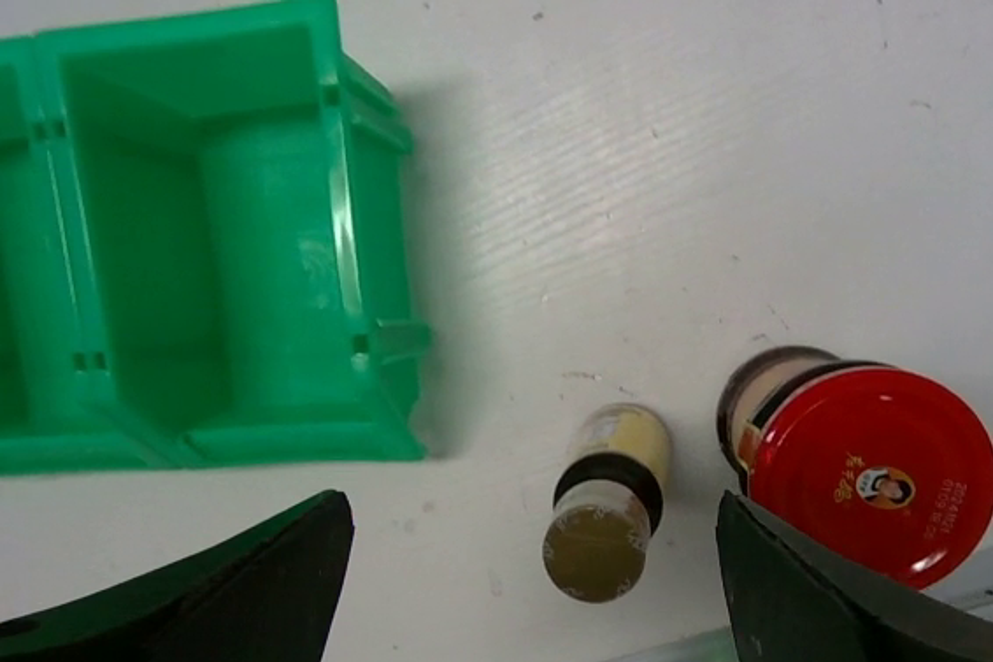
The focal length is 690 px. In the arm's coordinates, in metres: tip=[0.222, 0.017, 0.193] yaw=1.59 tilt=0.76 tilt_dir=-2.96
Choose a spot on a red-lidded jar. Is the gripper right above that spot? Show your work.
Red-lidded jar: at (867, 455)
Where the gripper would land: (584, 443)
Offset right in the picture ≈ 0.082 m
Offset up in the picture ≈ 0.005 m
Picture right, in the arm's axes = (cos(yaw), sin(yaw)) = (cos(1.59), sin(1.59)) = (-0.019, 1.000)
Picture up, in the arm's axes = (-sin(yaw), cos(yaw)) = (-1.000, -0.019)
Move = offset right × picture right + offset up × picture up = 0.082 × (-0.019, 1.000) + 0.005 × (-1.000, -0.019) = (-0.007, 0.082) m
New position = tip + move = (0.222, 0.017) + (-0.007, 0.082) = (0.215, 0.099) m
Length of the move = √((-0.007)² + 0.082²) = 0.082 m
Lined up (within 0.02 m)? 0.082 ≥ 0.02, so no
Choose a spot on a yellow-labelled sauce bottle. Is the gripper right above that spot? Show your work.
Yellow-labelled sauce bottle: at (609, 490)
Where the gripper would land: (584, 443)
Offset right in the picture ≈ 0.012 m
Offset up in the picture ≈ -0.007 m
Picture right, in the arm's axes = (cos(yaw), sin(yaw)) = (cos(1.59), sin(1.59)) = (-0.019, 1.000)
Picture up, in the arm's axes = (-sin(yaw), cos(yaw)) = (-1.000, -0.019)
Move = offset right × picture right + offset up × picture up = 0.012 × (-0.019, 1.000) + (-0.007) × (-1.000, -0.019) = (0.007, 0.012) m
New position = tip + move = (0.222, 0.017) + (0.007, 0.012) = (0.229, 0.029) m
Length of the move = √(0.007² + 0.012²) = 0.014 m
Lined up (within 0.02 m)? 0.014 < 0.02, so yes
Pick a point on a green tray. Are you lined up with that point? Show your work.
Green tray: at (216, 153)
Where the gripper would land: (584, 443)
Offset right in the picture ≈ -0.191 m
Offset up in the picture ≈ 0.124 m
Picture right, in the arm's axes = (cos(yaw), sin(yaw)) = (cos(1.59), sin(1.59)) = (-0.019, 1.000)
Picture up, in the arm's axes = (-sin(yaw), cos(yaw)) = (-1.000, -0.019)
Move = offset right × picture right + offset up × picture up = -0.191 × (-0.019, 1.000) + 0.124 × (-1.000, -0.019) = (-0.120, -0.193) m
New position = tip + move = (0.222, 0.017) + (-0.120, -0.193) = (0.102, -0.176) m
Length of the move = √((-0.120)² + (-0.193)²) = 0.227 m
Lined up (within 0.02 m)? 0.227 ≥ 0.02, so no
